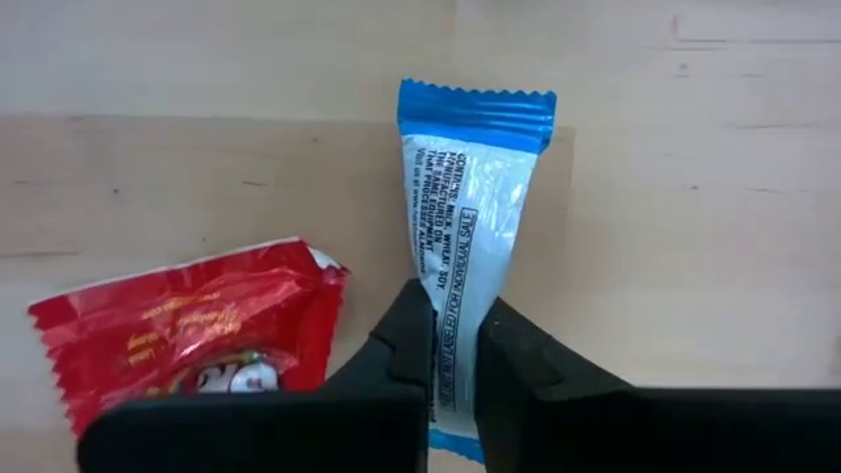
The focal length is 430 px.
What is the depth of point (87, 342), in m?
0.10
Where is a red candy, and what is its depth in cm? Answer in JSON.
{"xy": [184, 343], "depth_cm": 10.0}
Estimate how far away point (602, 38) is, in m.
0.11
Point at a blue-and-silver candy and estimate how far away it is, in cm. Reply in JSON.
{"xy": [467, 217], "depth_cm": 8.7}
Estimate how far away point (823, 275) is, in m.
0.12
